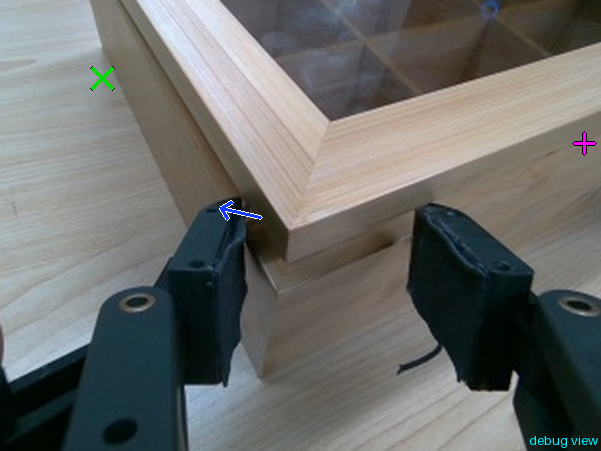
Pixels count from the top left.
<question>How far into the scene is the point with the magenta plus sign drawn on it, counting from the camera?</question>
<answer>Looks like 0.134 m.</answer>
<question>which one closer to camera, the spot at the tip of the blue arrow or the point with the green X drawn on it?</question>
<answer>The nearer one is the spot at the tip of the blue arrow.</answer>
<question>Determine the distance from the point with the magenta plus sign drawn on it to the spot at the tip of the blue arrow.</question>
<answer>~0.117 m</answer>
